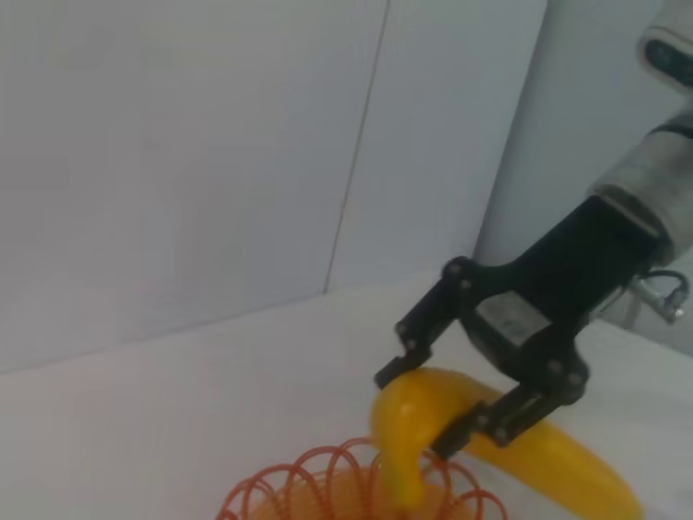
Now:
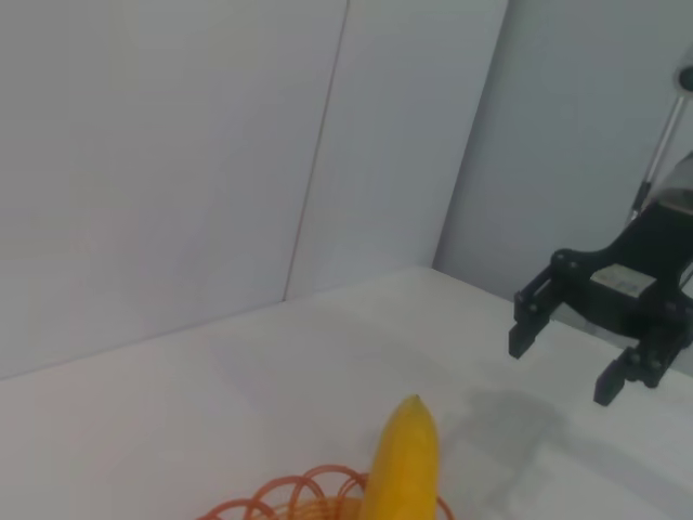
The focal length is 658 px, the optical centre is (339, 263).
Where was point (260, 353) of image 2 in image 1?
[302, 342]
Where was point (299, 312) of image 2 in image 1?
[339, 305]
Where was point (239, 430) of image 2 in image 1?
[282, 409]
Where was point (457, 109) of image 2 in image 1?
[494, 110]
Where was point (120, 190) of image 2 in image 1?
[175, 188]
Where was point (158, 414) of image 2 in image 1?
[209, 393]
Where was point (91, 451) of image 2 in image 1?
[149, 423]
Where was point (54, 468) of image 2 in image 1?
[117, 437]
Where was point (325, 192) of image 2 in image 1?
[364, 191]
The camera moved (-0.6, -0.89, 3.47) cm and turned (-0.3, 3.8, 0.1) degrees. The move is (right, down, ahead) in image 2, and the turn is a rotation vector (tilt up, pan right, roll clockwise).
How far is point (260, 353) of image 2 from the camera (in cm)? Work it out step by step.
Match in image 1: (302, 342)
Lens distortion: small
With the camera's turn undone = (302, 342) rotated by (0.3, -3.8, -0.1) degrees = (258, 339)
Parallax in y = 339 - 353 = -14 px
Pixels from centre = 339 - 263 = 76 px
Depth = (focal length * move down - pixels from centre * move ahead) / parallax = (658 * (-0.89) - 76 * 3.47) / (-14) = (-585.62 - 263.72) / (-14) = -849.34 / (-14) = 60.7 cm
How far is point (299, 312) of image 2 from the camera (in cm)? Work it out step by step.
Match in image 1: (339, 305)
Lens distortion: small
With the camera's turn undone = (339, 305) rotated by (0.3, -3.8, -0.1) degrees = (295, 302)
Parallax in y = 302 - 312 = -10 px
Pixels from centre = 302 - 263 = 39 px
Depth = (focal length * move down - pixels from centre * move ahead) / parallax = (658 * (-0.89) - 39 * 3.47) / (-10) = (-585.62 - 135.33) / (-10) = -720.95 / (-10) = 72.1 cm
